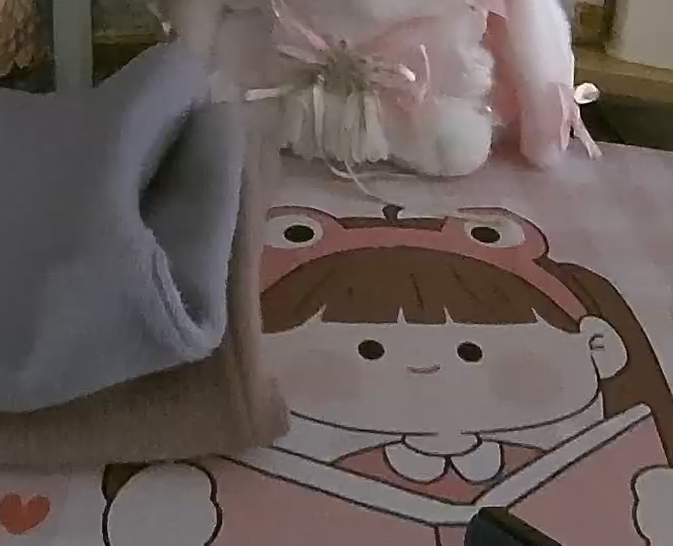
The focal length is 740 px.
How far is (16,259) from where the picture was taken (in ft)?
0.690

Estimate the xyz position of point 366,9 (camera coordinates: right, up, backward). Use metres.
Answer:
(0.017, 0.124, -0.342)

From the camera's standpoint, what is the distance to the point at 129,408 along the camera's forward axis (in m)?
0.211

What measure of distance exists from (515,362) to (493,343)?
0.012 m

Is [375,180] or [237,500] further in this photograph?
[375,180]

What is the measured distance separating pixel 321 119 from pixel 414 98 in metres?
0.047

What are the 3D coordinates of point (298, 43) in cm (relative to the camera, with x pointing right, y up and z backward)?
(-1.6, 11.1, -35.5)

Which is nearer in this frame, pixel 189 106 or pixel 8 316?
pixel 8 316

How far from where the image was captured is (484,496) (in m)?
0.219

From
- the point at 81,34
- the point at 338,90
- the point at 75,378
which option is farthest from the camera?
the point at 81,34

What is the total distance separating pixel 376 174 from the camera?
0.383 meters

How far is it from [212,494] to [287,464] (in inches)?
0.99

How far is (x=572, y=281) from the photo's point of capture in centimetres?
31.7

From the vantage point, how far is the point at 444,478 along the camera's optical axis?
22.4 cm

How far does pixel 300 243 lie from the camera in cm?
32.9

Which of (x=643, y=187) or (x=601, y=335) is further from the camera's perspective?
(x=643, y=187)

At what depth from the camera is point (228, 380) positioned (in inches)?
8.12

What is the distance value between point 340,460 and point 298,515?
0.025 m

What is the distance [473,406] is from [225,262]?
101mm

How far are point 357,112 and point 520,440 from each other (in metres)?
0.188

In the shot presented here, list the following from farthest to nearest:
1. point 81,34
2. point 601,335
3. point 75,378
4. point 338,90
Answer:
1. point 81,34
2. point 338,90
3. point 601,335
4. point 75,378

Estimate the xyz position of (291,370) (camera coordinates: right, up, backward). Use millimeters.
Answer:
(-15, -34, -261)

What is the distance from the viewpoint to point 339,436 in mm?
236
